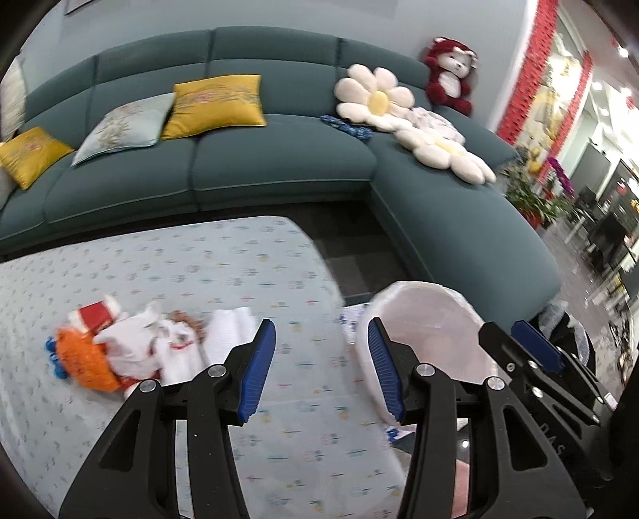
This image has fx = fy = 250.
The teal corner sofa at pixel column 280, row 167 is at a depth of seven hundred eighty-five millimetres.
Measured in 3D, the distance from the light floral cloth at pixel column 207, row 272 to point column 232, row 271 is forty-three millimetres.
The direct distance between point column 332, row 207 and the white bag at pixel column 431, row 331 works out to nine hundred twenty millimetres.
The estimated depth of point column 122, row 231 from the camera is seven hundred fifty-five millimetres.
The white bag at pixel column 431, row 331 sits four hundred fifty-two millimetres from the camera.
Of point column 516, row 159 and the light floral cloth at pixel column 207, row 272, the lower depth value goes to the light floral cloth at pixel column 207, row 272.
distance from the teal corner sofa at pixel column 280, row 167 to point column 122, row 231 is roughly six hundred ninety-six millimetres
